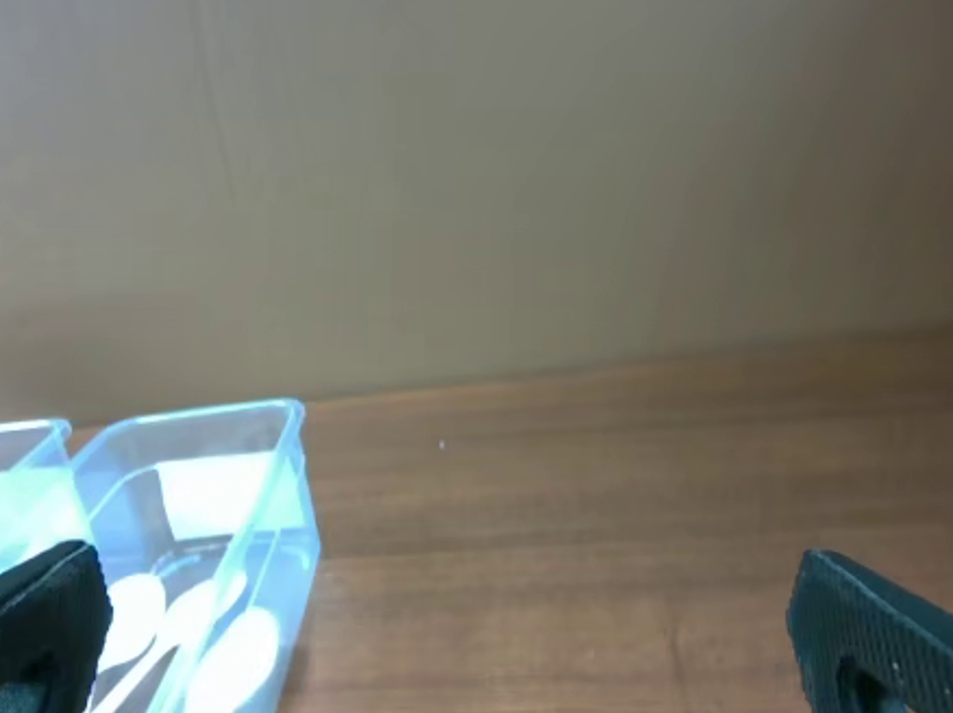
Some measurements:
Which way should you move, and how far in each direction, so you point directly at the white spoon near (x=138, y=592)?
A. 184 millimetres right / 245 millimetres down
B. 184 millimetres right / 245 millimetres up
C. 184 millimetres left / 245 millimetres up
D. 184 millimetres left / 245 millimetres down
D. 184 millimetres left / 245 millimetres down
How far from the camera would you say the white spoon near (x=138, y=592) is?
A. 412 millimetres
B. 763 millimetres
A. 412 millimetres
